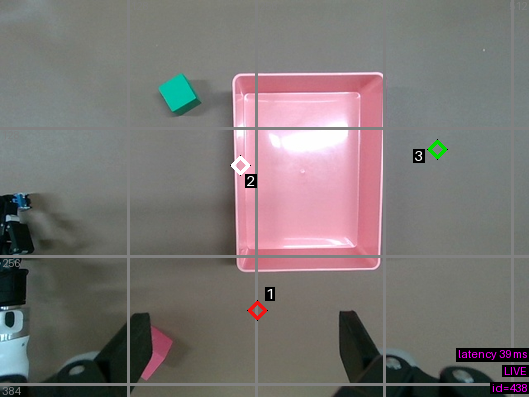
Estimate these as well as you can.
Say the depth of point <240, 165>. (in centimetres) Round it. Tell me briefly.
The image puts point <240, 165> at a depth of 56 centimetres.
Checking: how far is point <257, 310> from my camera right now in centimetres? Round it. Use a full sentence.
From where the picture was taken, point <257, 310> is about 65 centimetres away.
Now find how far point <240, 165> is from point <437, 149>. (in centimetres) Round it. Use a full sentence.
Taking depth into account, point <437, 149> and point <240, 165> are 38 centimetres apart.
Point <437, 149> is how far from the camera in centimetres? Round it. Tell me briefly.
The distance between the lens and point <437, 149> is 61 centimetres.
